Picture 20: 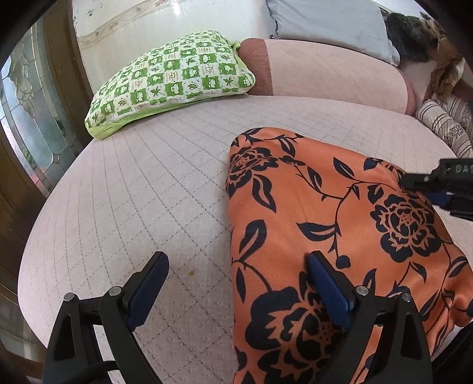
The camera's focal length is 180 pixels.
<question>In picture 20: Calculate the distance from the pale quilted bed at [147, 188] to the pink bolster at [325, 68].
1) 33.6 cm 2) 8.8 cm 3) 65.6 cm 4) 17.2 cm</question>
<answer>3) 65.6 cm</answer>
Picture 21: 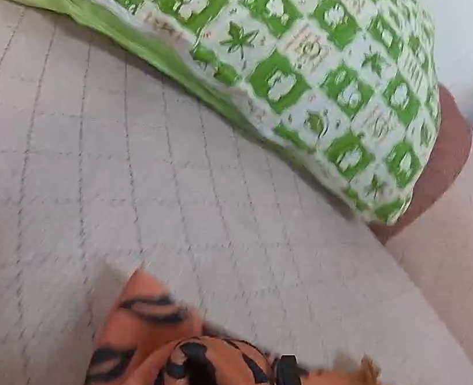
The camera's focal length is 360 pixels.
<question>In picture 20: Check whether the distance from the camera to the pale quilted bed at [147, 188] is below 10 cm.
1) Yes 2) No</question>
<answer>2) No</answer>
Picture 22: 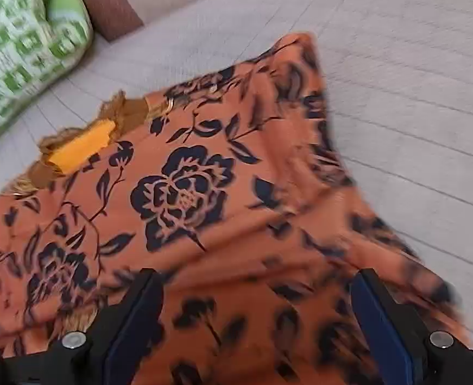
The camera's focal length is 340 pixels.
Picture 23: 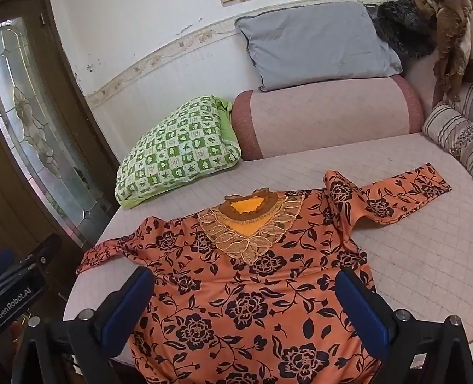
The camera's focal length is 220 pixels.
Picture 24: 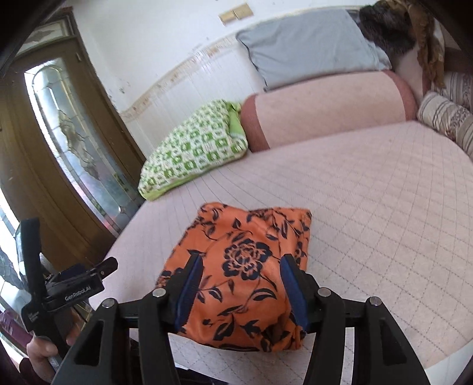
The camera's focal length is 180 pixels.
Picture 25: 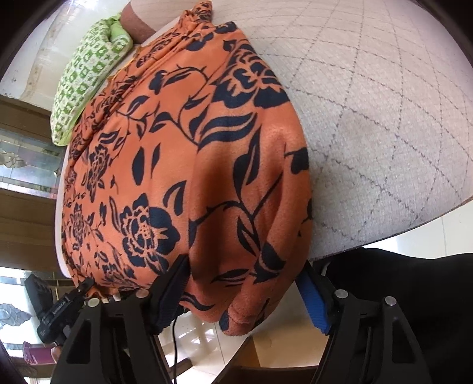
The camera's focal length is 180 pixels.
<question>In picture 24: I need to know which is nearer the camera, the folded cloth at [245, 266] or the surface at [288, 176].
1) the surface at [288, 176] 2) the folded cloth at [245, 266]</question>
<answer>2) the folded cloth at [245, 266]</answer>
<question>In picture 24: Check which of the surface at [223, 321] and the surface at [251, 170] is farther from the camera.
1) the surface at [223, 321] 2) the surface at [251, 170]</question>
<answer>2) the surface at [251, 170]</answer>
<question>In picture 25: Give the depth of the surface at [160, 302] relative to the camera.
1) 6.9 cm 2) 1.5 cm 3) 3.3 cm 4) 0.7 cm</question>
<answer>1) 6.9 cm</answer>
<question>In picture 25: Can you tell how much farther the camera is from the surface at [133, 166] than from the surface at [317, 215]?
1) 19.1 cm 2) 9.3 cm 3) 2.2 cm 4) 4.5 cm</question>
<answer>4) 4.5 cm</answer>
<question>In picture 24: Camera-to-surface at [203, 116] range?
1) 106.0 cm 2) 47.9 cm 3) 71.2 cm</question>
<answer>3) 71.2 cm</answer>
